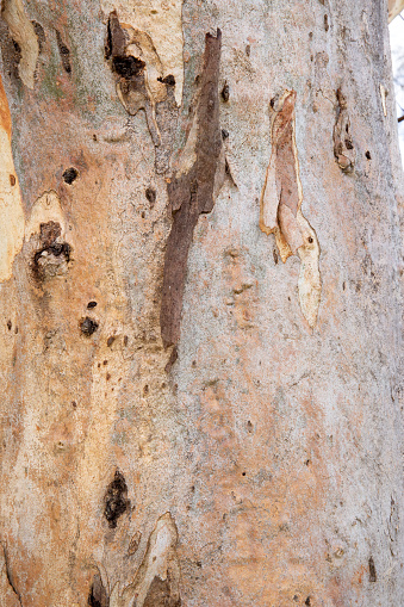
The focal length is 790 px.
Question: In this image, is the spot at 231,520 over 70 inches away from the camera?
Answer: no

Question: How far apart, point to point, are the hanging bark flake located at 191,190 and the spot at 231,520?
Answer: 14.1 inches

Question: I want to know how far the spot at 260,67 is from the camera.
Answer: 35.4 inches

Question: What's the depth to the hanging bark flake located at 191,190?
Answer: 34.2 inches

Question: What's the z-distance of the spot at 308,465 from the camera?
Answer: 34.0 inches

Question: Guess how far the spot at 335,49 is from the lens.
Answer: 38.1 inches

